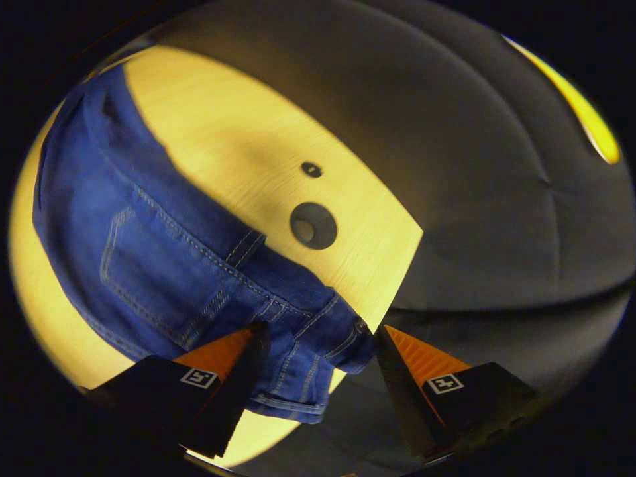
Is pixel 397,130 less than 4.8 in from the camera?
no
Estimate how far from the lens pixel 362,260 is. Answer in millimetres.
250 mm
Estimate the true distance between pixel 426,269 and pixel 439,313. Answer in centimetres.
16.8 cm
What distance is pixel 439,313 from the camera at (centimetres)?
39.9 cm
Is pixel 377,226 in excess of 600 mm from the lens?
no
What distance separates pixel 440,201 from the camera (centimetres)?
22.7 cm
